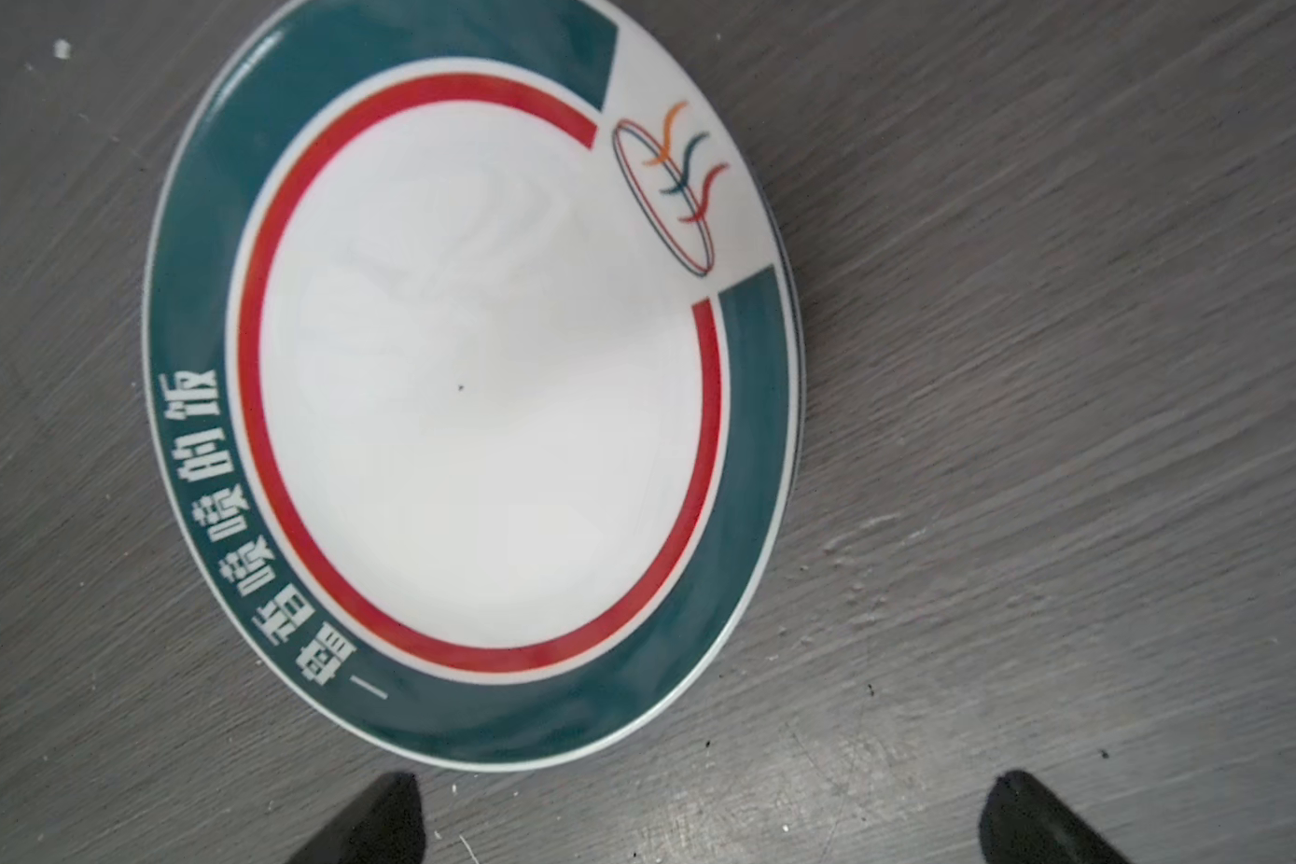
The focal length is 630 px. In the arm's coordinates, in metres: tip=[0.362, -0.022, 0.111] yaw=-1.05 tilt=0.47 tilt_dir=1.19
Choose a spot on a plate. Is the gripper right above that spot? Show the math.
Plate: pixel (477, 346)
Where the gripper would land: (820, 589)
Gap right in the image ≈ -0.099 m
Gap up in the image ≈ 0.067 m
Image right, in the arm's axes = (cos(yaw), sin(yaw)) = (cos(-1.05), sin(-1.05)) = (0.498, -0.867)
Image up, in the arm's axes = (-sin(yaw), cos(yaw)) = (0.867, 0.498)
Move = gap right × image right + gap up × image up = -0.099 × (0.498, -0.867) + 0.067 × (0.867, 0.498) = (0.009, 0.119) m
New position = tip + move = (0.362, -0.022) + (0.009, 0.119) = (0.371, 0.097) m
Distance to move = √(0.009² + 0.119²) = 0.119 m
Lined up (within 0.02 m)? 0.119 ≥ 0.02, so no
